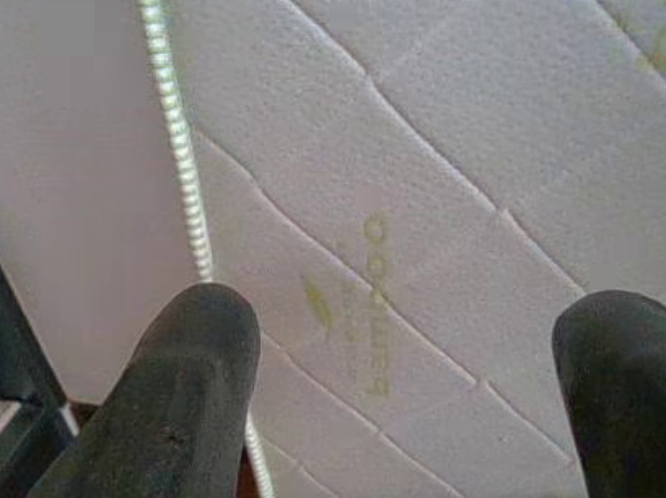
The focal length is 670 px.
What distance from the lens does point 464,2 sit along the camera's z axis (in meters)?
0.327

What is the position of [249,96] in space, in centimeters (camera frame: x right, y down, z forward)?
(-4.8, -8.7, 39.4)

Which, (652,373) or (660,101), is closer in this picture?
(652,373)

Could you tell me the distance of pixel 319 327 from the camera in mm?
504

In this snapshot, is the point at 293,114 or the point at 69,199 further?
the point at 69,199

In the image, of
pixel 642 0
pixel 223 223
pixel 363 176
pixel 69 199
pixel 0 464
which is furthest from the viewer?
pixel 0 464

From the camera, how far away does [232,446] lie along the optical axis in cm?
8.4

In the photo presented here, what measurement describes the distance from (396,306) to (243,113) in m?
0.169

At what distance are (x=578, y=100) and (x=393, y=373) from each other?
10.15 inches

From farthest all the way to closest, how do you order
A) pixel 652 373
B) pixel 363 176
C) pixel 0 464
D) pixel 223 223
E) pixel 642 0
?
pixel 0 464
pixel 223 223
pixel 363 176
pixel 642 0
pixel 652 373

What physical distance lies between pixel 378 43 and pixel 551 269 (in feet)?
0.575

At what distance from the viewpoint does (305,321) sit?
50.4 centimetres

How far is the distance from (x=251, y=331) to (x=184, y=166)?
347 mm

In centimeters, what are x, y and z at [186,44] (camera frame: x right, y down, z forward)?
(-8.2, -11.4, 38.4)

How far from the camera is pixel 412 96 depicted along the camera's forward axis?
0.366 m

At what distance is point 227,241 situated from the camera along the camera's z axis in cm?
47.4

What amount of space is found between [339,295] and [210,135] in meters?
0.142

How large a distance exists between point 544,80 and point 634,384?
11.51 inches

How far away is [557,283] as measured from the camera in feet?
1.372

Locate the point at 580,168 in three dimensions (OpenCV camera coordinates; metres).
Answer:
(0.136, -0.044, 0.365)

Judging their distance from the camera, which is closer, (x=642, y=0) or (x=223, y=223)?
(x=642, y=0)

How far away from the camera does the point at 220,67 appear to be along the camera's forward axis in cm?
38.7

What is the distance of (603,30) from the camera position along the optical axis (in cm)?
31.8
